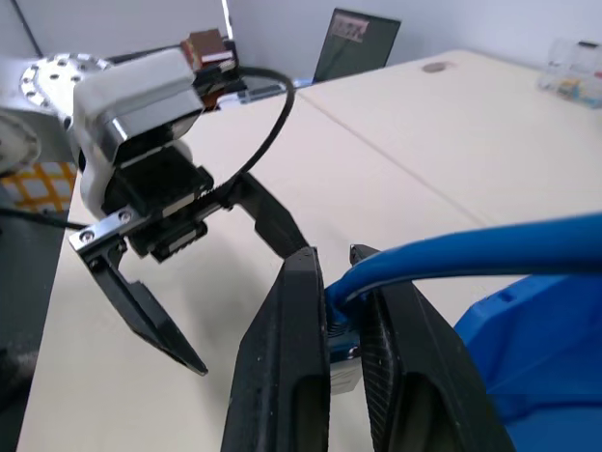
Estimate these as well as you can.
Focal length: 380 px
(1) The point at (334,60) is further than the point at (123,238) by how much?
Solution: The point at (334,60) is 35.7 in farther back.
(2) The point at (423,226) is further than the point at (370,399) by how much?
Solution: The point at (423,226) is 11.6 in farther back.
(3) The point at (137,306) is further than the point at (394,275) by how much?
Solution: The point at (137,306) is 4.6 in farther back.
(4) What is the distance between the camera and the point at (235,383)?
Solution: It's roughly 2.4 in from the lens.
